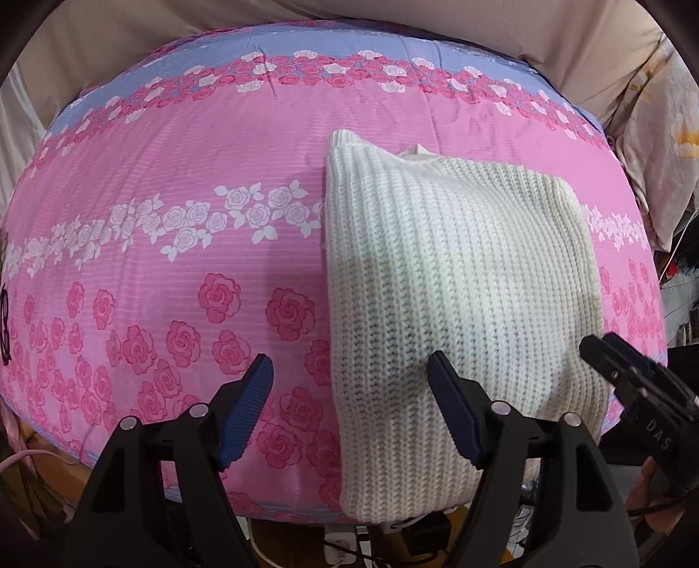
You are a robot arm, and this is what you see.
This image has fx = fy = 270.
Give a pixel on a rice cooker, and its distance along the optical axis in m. This image doesn't seem to have a rice cooker in it.
Where in the image can you see a cream knitted sweater? 459,280
Give me the range from the camera to the spot at 200,270. 0.191 metres.
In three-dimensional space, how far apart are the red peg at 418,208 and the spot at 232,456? There isn't a red peg in this view.
Is the spot at 498,215 further back in the scene than the pink rose-print bedspread at 175,245? No.
